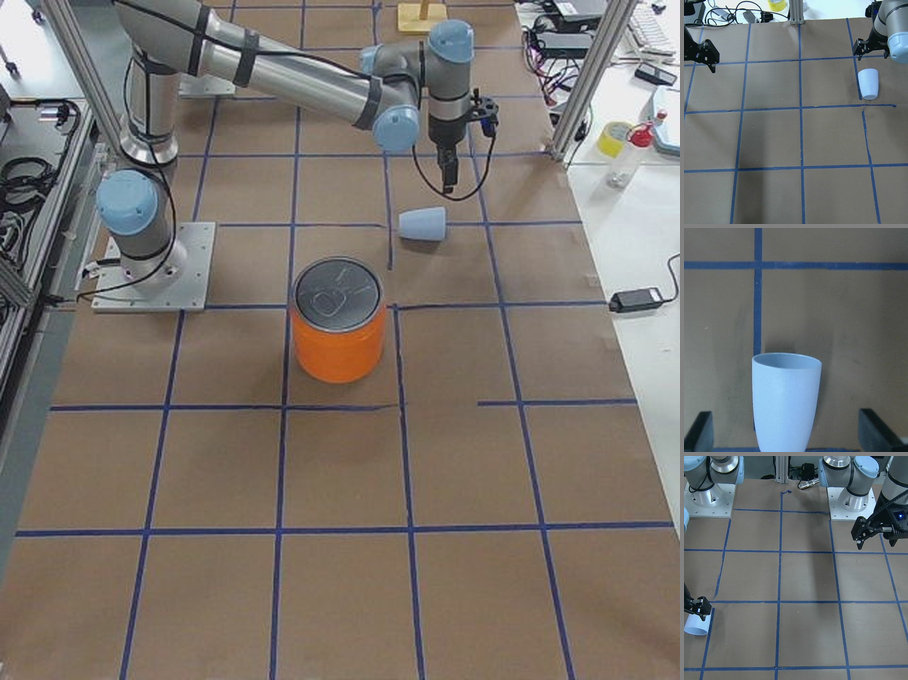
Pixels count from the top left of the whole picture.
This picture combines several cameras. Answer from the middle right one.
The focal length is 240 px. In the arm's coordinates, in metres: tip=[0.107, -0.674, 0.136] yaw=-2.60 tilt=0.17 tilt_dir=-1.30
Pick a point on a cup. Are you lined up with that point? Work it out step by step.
Cup: at (786, 408)
Going straight down, the gripper lands at: (775, 391)
Error right in the image ≈ 0.010 m
Error up in the image ≈ -0.018 m
Image right, in the arm's axes = (cos(yaw), sin(yaw)) = (cos(-2.60), sin(-2.60)) = (-0.857, -0.516)
Image up, in the arm's axes = (-sin(yaw), cos(yaw)) = (0.516, -0.857)
Move = error right × image right + error up × image up = 0.010 × (-0.857, -0.516) + (-0.018) × (0.516, -0.857) = (-0.018, 0.010) m
New position = tip + move = (0.107, -0.674) + (-0.018, 0.010) = (0.089, -0.664) m
Length of the move = √((-0.018)² + 0.010²) = 0.021 m
Lined up (within 0.02 m)? 0.021 ≥ 0.02, so no
